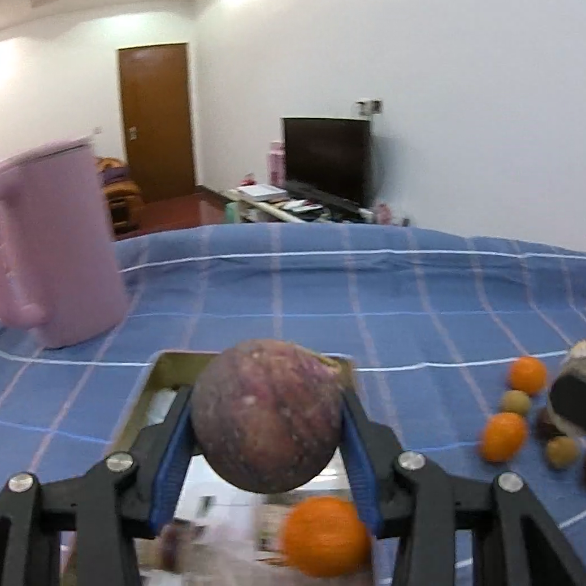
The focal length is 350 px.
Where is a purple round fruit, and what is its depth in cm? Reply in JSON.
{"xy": [268, 400], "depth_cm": 8.9}
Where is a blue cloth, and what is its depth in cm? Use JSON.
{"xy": [431, 313], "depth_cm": 37.1}
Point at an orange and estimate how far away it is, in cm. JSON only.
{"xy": [324, 535], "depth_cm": 13.9}
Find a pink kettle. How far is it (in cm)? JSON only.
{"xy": [35, 211], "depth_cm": 26.6}
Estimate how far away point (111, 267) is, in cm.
36.9
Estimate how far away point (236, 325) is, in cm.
36.4
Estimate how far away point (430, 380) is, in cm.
27.8
